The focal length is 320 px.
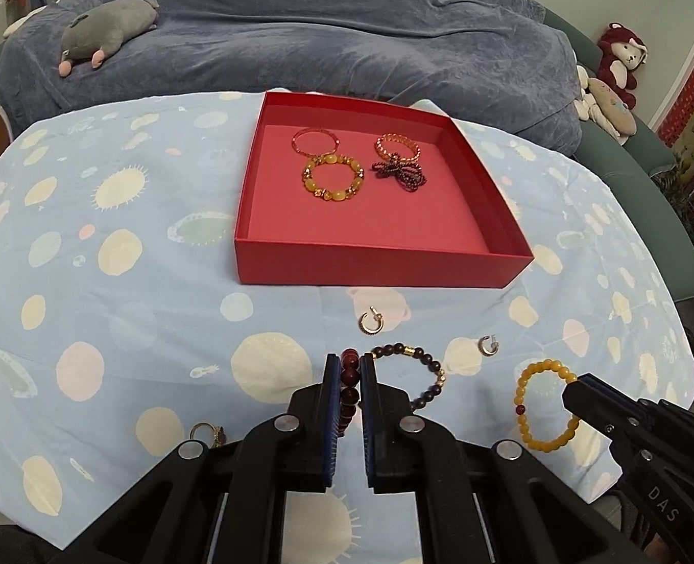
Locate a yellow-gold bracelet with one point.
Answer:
(334,179)

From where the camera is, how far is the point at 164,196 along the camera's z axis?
25.8 cm

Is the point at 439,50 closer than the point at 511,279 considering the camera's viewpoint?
No

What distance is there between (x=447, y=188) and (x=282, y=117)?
218 mm

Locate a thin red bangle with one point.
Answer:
[316, 141]

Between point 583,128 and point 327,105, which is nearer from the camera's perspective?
point 327,105

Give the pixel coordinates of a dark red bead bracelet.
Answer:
[349,389]

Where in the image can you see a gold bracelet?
[398,148]

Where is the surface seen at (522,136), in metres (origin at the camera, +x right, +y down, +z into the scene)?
(0.639, -0.531, 0.927)

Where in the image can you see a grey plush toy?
(104, 33)

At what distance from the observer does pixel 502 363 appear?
234 mm

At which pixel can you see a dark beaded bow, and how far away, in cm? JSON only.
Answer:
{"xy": [400, 174], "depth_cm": 33.1}

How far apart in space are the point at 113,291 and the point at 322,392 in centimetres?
21.1

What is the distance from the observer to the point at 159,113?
0.338 metres

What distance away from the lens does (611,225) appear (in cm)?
43.7

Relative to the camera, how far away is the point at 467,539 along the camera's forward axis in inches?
1.46

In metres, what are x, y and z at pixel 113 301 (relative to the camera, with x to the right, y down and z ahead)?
(-0.181, 0.015, 0.194)

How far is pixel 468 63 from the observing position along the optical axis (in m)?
0.876

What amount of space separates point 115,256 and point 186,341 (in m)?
0.108

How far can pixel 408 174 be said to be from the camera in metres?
0.335

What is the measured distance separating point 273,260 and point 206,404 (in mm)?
106

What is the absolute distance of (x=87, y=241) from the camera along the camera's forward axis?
0.704 ft

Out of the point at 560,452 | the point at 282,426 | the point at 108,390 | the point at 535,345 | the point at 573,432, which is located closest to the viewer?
the point at 282,426
